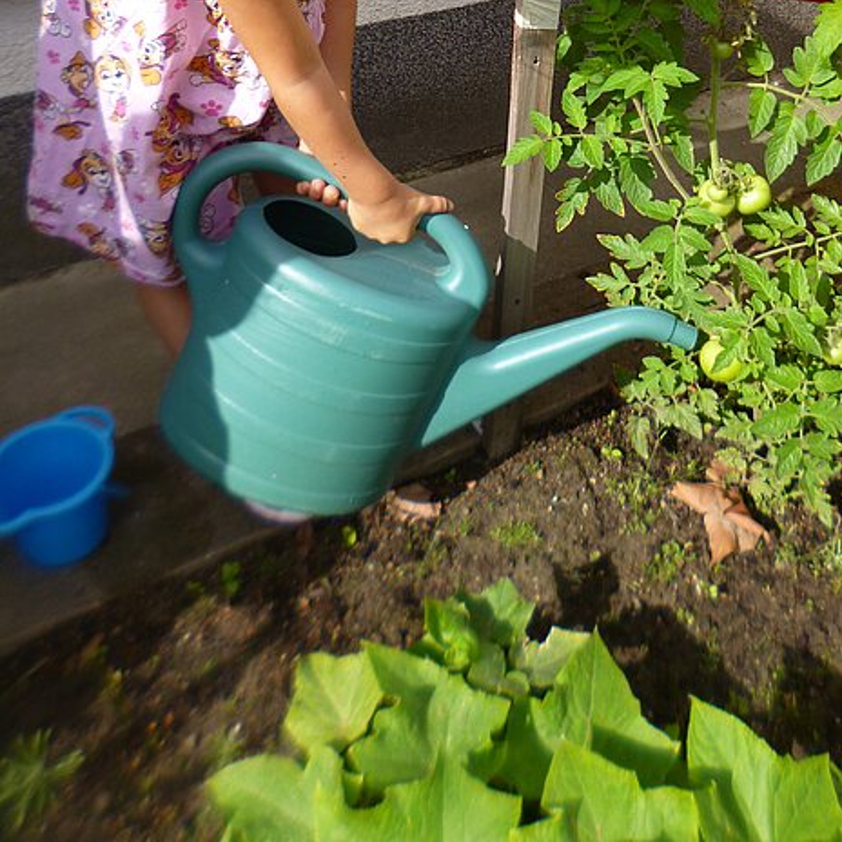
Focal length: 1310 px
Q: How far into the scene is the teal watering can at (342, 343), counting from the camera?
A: It's about 1175 millimeters away.
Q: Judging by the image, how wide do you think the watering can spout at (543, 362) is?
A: Best guess: 48 millimeters.
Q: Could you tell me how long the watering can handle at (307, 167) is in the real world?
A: Approximately 281 millimeters.
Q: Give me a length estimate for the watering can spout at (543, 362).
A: That's around 274 millimeters.
